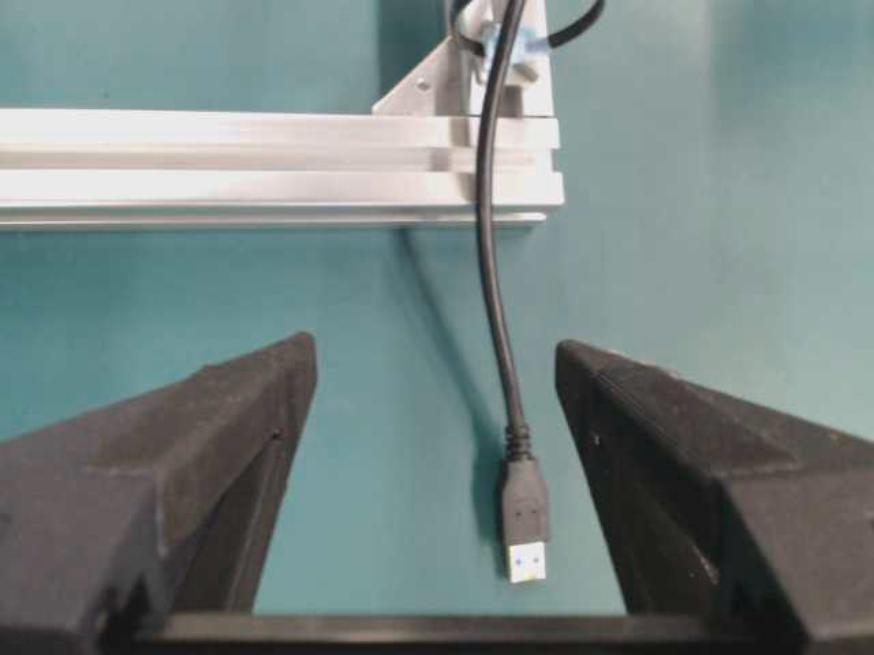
Operator: Would the plug go between two walls 1.5 inches apart?
Robot: Yes
Operator: How far does the plug lie from the point of view of this shot in inches?
Robot: 11.0 inches
Operator: Quick question, how long is the plug in inches?
Robot: 1.6 inches
